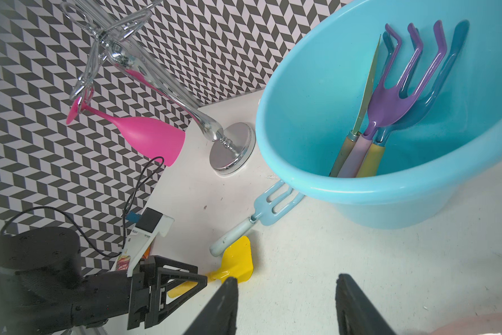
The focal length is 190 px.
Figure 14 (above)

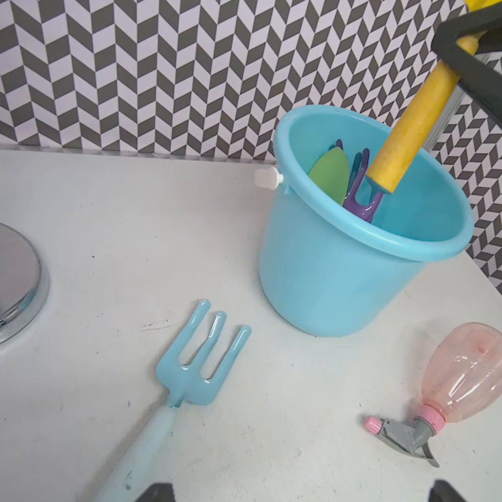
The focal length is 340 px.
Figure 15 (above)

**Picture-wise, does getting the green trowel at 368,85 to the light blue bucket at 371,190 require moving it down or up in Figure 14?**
Down.

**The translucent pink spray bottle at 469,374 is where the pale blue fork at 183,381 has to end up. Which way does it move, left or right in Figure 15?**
Right.

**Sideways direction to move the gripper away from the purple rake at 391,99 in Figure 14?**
Left.

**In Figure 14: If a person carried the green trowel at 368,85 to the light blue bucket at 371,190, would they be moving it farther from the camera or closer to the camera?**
Closer.

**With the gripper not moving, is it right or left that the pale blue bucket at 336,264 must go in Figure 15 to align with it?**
Left.

